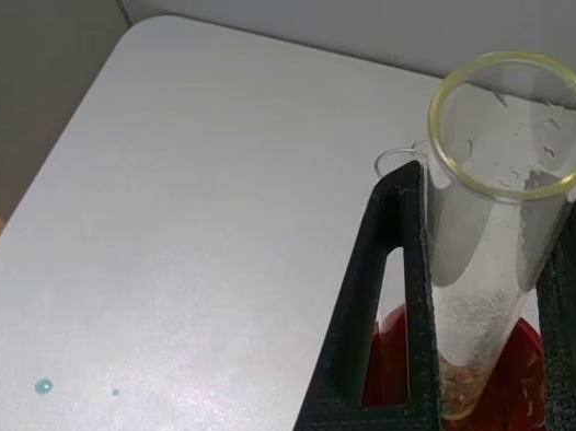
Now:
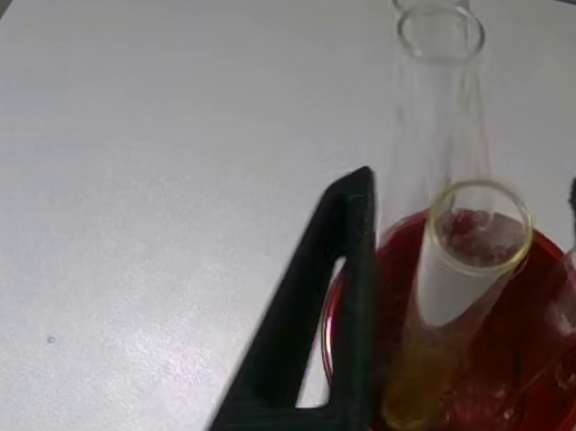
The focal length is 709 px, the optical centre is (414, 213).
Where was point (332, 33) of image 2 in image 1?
[350, 131]
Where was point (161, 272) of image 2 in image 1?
[207, 336]
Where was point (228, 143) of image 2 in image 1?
[262, 226]
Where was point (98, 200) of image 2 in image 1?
[154, 274]
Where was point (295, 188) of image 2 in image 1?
[318, 265]
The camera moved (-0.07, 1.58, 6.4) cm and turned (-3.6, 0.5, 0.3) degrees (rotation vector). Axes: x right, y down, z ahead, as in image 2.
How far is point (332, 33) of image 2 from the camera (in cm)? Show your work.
Match in image 1: (350, 131)
Lens distortion: small
Corrected for the turn = (350, 131) rotated by (3.6, -0.5, -0.3) degrees = (343, 86)
Disparity in y = 86 - 33 = 53 px
Pixels from centre = 86 - 213 = -127 px
Depth = (focal length · move down - pixels from centre · move ahead) / disparity = (709 · 1.58 - (-127) · 6.4) / 53 = (1120.22 - (-812.8)) / 53 = 1933.02 / 53 = 36.5 cm
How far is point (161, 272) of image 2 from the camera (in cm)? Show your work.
Match in image 1: (207, 336)
Lens distortion: small
Corrected for the turn = (207, 336) rotated by (3.6, -0.5, -0.3) degrees = (203, 292)
Disparity in x = 203 - 161 = 42 px
Pixels from centre = 203 - 414 = -211 px
Depth = (focal length · move right - pixels from centre · move ahead) / disparity = (709 · (-0.07) - (-211) · 6.4) / 42 = (-49.63 - (-1350.4)) / 42 = 1300.77 / 42 = 31.0 cm
